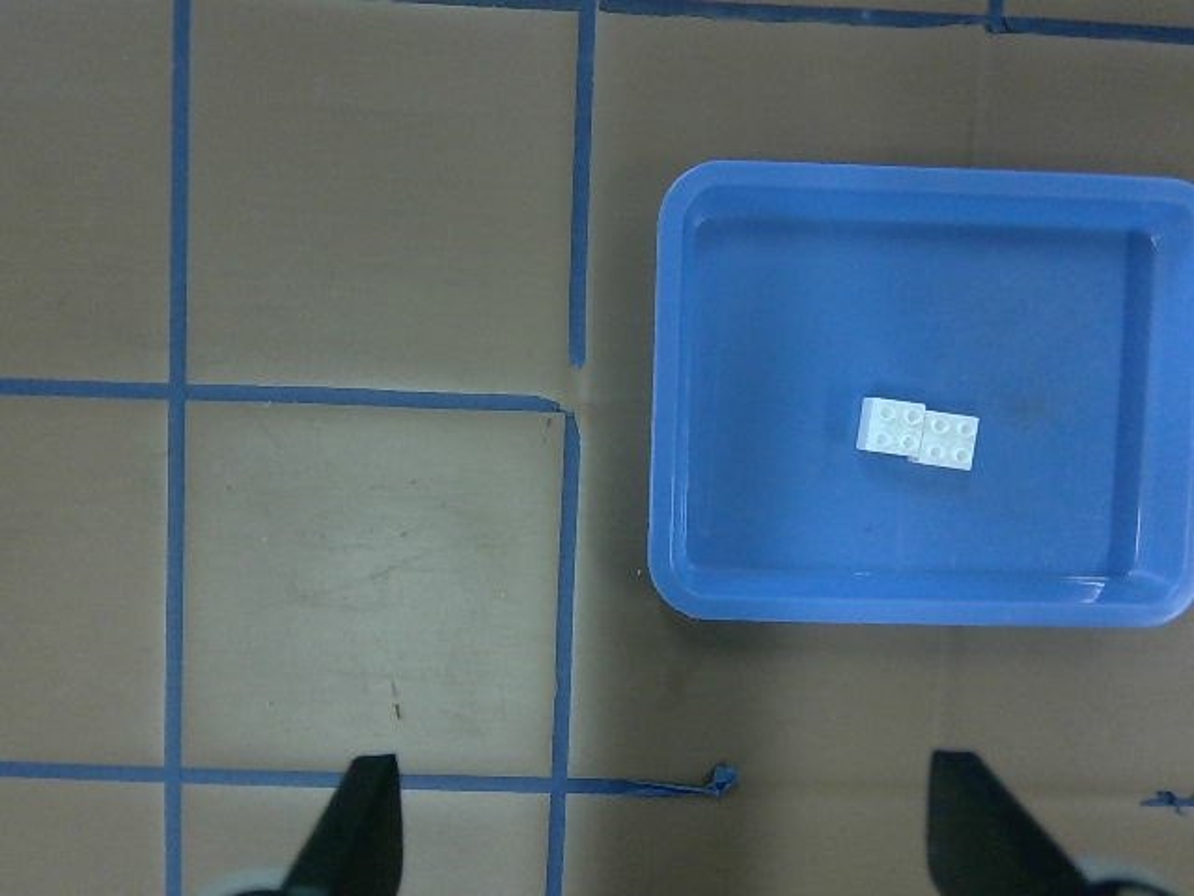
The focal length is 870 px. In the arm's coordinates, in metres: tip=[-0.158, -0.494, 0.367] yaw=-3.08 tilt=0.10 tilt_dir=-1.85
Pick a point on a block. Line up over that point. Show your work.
Block: at (888, 428)
Going straight down, the gripper lands at: (607, 532)
Offset right in the image: about 0.169 m
Offset up in the image: about 0.062 m
Image right, in the arm's axes = (cos(yaw), sin(yaw)) = (cos(-3.08), sin(-3.08)) = (-0.998, -0.062)
Image up, in the arm's axes = (-sin(yaw), cos(yaw)) = (0.062, -0.998)
Move = offset right * image right + offset up * image up = 0.169 * (-0.998, -0.062) + 0.062 * (0.062, -0.998) = (-0.165, -0.072) m
Target = tip + move = (-0.158, -0.494) + (-0.165, -0.072) = (-0.323, -0.566) m
Distance to move = sqrt((-0.165)^2 + (-0.072)^2) = 0.180 m
Lined up before moving (within 0.02 m)? 0.180 >= 0.02, so no
